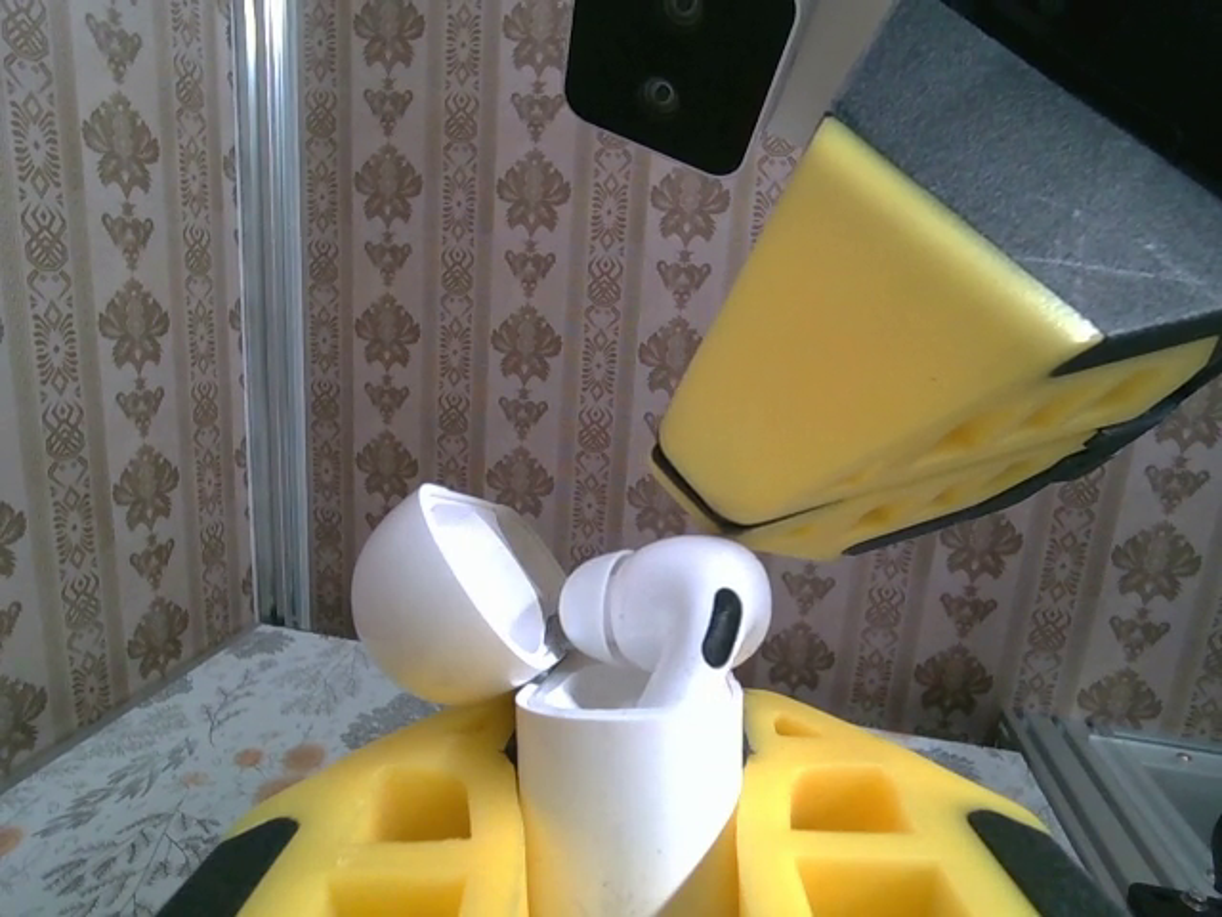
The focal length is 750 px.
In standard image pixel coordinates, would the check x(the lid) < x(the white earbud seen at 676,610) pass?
Yes.
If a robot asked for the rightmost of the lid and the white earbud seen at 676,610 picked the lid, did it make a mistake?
Yes.
